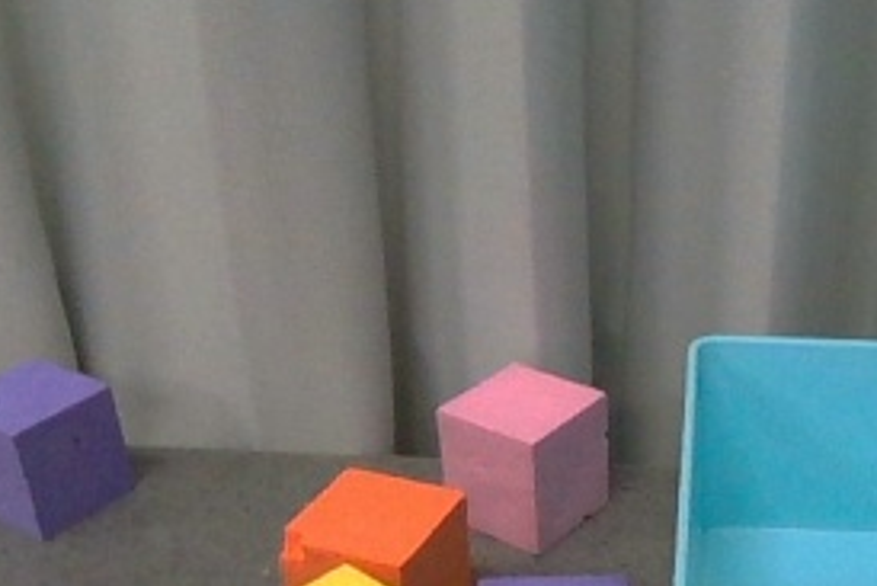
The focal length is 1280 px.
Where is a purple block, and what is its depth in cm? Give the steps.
Position in the image: (36, 440)
Opposite edges: (9, 373), (73, 523)
Apparent size = √((73 − 9)² + (523 − 373)²) = 163 px
Actual size ≈ 8.4 cm
Depth = focal length × actual size / apparent size = 1280 × 8.4 / 163 = 66.0 cm
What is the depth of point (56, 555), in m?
0.622
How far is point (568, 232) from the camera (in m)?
0.640
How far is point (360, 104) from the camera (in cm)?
62.9
